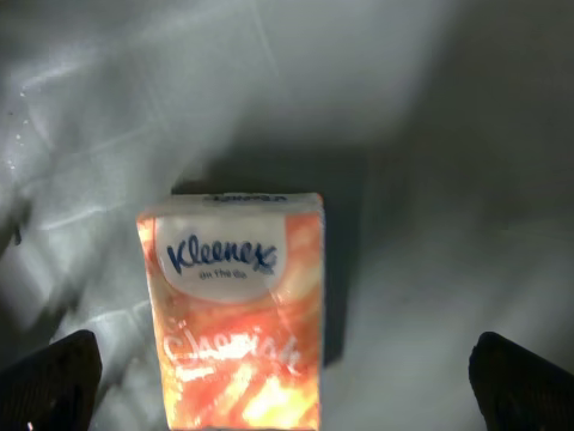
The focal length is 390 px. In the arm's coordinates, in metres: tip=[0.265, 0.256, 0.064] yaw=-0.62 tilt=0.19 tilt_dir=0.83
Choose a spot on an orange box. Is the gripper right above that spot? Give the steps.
Orange box: at (232, 244)
Where the gripper would land: (277, 329)
Error right in the picture ≈ -0.012 m
Error up in the picture ≈ 0.024 m
Picture right, in the arm's axes = (cos(yaw), sin(yaw)) = (cos(-0.62), sin(-0.62)) = (0.814, -0.581)
Picture up, in the arm's axes = (-sin(yaw), cos(yaw)) = (0.581, 0.814)
Move = error right × picture right + error up × picture up = -0.012 × (0.814, -0.581) + 0.024 × (0.581, 0.814) = (0.004, 0.027) m
Target = tip + move = (0.265, 0.256) + (0.004, 0.027) = (0.269, 0.283) m
Distance to move = √(0.004² + 0.027²) = 0.027 m
Lined up (within 0.02 m)? 0.027 ≥ 0.02, so no
